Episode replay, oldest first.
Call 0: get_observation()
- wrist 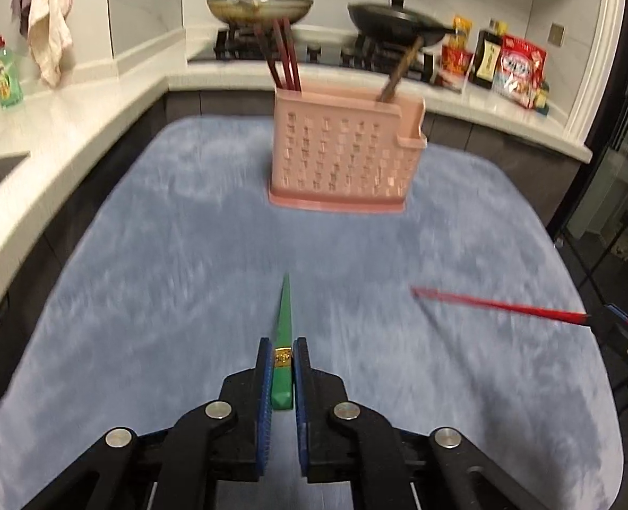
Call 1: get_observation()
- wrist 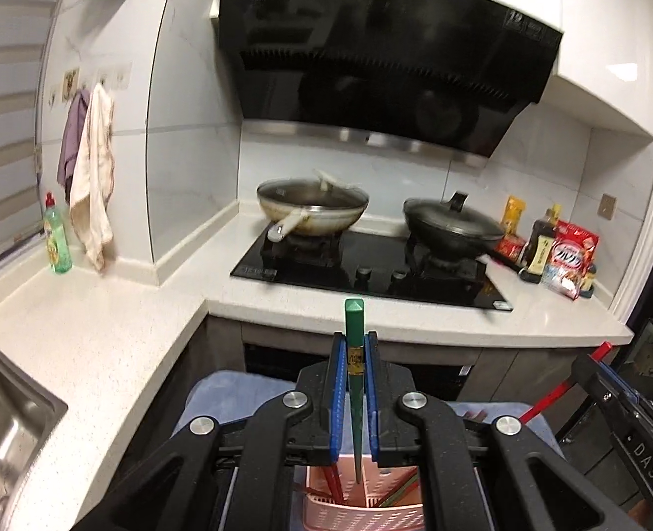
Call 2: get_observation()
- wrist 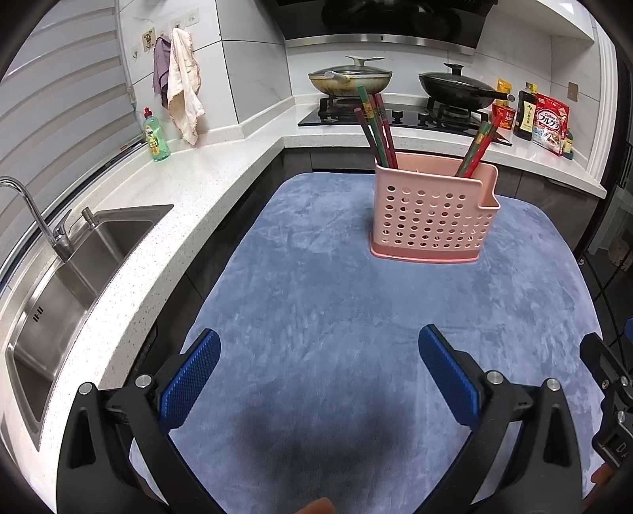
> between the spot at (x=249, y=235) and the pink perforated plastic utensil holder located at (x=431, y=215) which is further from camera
the spot at (x=249, y=235)
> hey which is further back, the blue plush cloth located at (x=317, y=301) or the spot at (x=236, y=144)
the spot at (x=236, y=144)
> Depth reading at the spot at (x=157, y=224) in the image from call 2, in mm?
around 396 mm
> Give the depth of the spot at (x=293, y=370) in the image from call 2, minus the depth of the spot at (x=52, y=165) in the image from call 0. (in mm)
-79 mm
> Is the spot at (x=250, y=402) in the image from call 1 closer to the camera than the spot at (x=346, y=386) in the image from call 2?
no
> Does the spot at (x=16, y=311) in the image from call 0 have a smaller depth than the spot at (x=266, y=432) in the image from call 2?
no
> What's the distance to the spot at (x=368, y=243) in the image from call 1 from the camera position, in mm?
around 1019 mm
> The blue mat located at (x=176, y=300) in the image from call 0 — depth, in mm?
around 289 mm
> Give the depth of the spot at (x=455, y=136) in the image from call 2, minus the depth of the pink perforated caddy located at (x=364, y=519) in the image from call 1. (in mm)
367 mm
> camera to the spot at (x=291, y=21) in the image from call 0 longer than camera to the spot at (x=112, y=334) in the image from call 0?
yes
